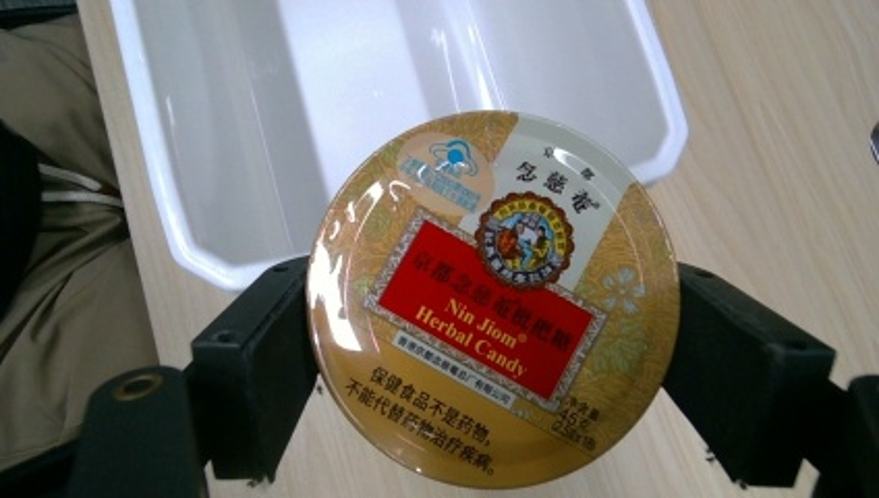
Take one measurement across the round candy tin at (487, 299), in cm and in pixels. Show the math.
Physical span ≈ 6.7 cm
Edges: (309, 299), (678, 299)
Apparent span = 678 − 309 = 369 px
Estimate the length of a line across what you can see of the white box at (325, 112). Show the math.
Physical span ≈ 34.8 cm
Edges: (145, 152), (658, 39)
Apparent span = √((658 − 145)² + (152 − 39)²) = 525 px
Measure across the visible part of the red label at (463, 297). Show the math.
Physical span ≈ 3.5 cm
Edges: (400, 261), (571, 358)
Apparent span = √((571 − 400)² + (358 − 261)²) = 197 px
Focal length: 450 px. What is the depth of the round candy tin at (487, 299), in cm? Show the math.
Distance from the camera = focal length × physical span / apparent span = 450 × 6.7 / 369 = 8.2 cm
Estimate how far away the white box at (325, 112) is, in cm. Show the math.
Distance from the camera = focal length × physical span / apparent span = 450 × 34.8 / 525 = 29.8 cm
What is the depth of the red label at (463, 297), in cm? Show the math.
Distance from the camera = focal length × physical span / apparent span = 450 × 3.5 / 197 = 8.0 cm
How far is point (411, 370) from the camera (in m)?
0.079
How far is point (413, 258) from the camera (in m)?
0.080
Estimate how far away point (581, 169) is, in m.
0.082
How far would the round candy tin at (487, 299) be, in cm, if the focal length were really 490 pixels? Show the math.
Distance from the camera = focal length × physical span / apparent span = 490 × 6.7 / 369 = 8.9 cm
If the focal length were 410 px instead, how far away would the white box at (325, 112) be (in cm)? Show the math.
Distance from the camera = focal length × physical span / apparent span = 410 × 34.8 / 525 = 27.2 cm
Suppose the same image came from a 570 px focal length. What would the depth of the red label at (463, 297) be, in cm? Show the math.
Distance from the camera = focal length × physical span / apparent span = 570 × 3.5 / 197 = 10.1 cm
